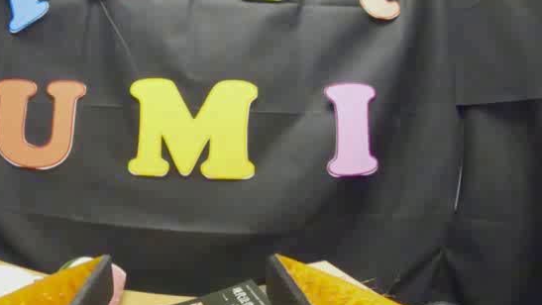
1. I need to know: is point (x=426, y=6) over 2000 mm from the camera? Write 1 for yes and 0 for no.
0
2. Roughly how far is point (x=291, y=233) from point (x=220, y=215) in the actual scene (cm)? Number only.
21.6
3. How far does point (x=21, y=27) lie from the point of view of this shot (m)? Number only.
0.737
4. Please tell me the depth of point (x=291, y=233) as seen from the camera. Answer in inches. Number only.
35.6
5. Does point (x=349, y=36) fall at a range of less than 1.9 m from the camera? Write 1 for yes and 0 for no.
1
